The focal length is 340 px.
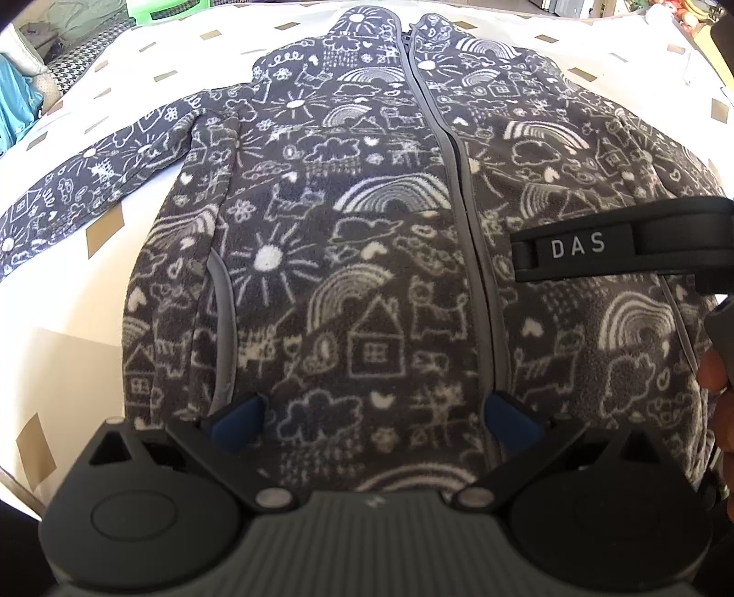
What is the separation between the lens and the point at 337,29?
273 mm

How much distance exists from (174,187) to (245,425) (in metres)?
0.185

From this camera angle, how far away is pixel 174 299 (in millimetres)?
152

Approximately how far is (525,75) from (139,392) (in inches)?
17.13

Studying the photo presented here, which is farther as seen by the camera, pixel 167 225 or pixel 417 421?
pixel 167 225

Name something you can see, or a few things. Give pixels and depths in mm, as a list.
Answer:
- dark grey fleece jacket [367,239]: 173 mm

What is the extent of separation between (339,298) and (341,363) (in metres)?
0.030

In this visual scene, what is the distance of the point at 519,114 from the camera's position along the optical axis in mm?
236

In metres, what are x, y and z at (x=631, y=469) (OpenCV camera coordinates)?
(0.057, 0.034, 0.054)

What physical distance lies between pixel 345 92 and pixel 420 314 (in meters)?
0.229

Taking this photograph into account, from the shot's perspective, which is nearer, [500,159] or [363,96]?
[500,159]

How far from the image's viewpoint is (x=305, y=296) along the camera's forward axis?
0.156 meters

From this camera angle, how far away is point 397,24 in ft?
0.880

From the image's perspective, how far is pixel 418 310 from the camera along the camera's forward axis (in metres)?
0.152

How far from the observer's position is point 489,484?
6.0cm

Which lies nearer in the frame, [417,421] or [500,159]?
[417,421]

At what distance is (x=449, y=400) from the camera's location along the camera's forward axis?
0.446 ft

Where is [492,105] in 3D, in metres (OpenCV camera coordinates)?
(0.102, -0.181, 0.242)
